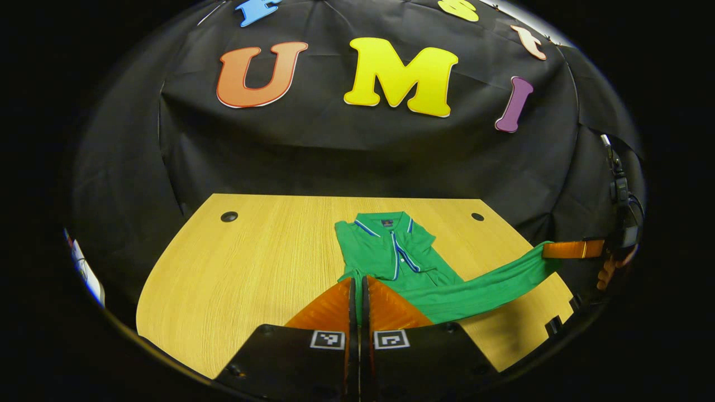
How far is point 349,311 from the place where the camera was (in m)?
0.086

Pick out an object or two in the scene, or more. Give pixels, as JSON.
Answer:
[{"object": "wooden table", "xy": [251, 262]}, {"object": "green polo shirt", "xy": [391, 251]}]

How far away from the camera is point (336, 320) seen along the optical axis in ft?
0.250

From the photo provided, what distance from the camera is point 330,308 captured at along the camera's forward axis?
3.47 inches

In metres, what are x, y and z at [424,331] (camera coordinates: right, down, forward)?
(0.030, 0.066, 0.057)

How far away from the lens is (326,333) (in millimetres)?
60

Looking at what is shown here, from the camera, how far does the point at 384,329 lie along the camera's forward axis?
6.9cm

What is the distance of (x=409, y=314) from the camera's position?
0.081 m

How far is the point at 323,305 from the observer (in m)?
0.091

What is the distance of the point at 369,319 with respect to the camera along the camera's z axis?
0.080 meters
